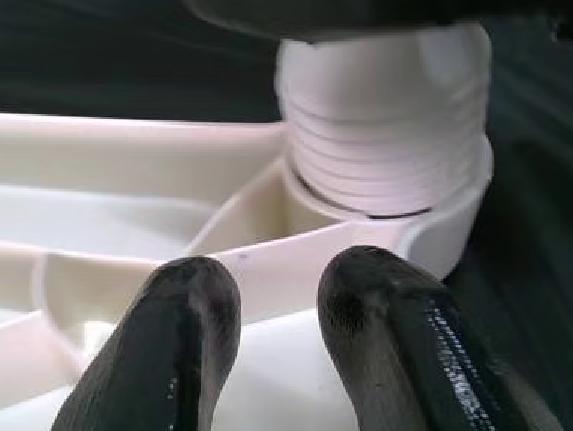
From the camera's point of view, how much farther is the point at (x=501, y=305) than the point at (x=159, y=416)?
Answer:
around 13.2 cm
How far off is the point at (x=141, y=326) from whoever took this picture?
Answer:
around 7.1 cm
How far into the scene is the point at (x=189, y=404), counting from the camera?
Answer:
around 6.2 cm
